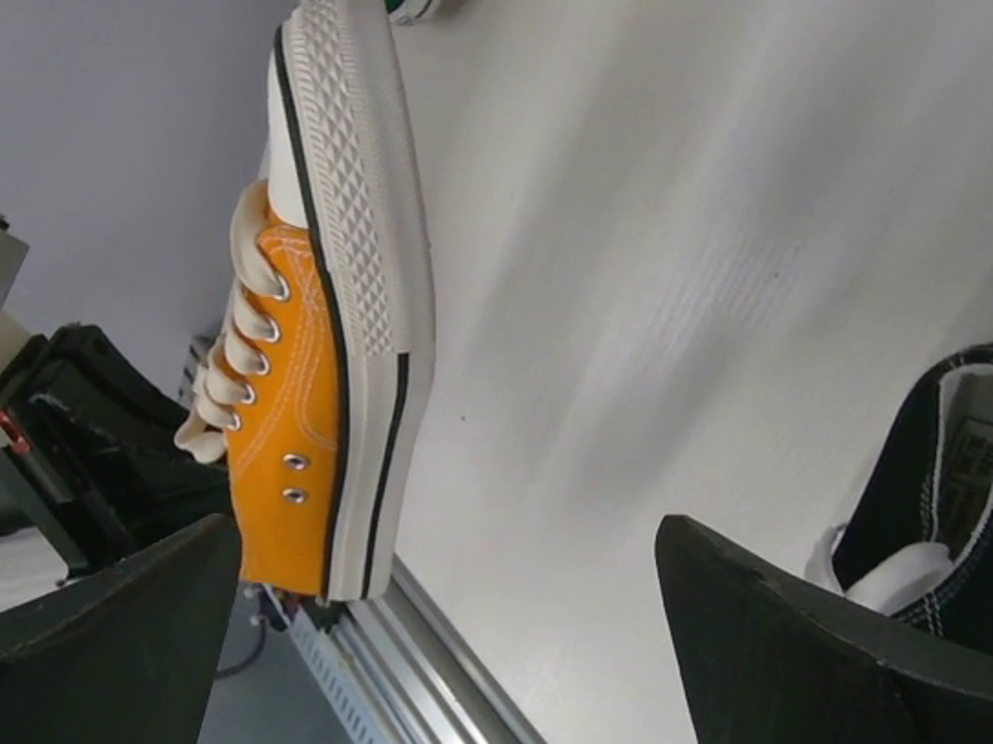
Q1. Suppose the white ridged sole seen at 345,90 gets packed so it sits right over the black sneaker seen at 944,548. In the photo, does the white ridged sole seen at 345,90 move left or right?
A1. Right.

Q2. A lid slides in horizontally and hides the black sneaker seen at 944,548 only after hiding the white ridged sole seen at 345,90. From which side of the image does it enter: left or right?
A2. Left.

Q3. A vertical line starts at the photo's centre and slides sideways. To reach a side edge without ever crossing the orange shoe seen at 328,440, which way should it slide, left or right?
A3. Right.

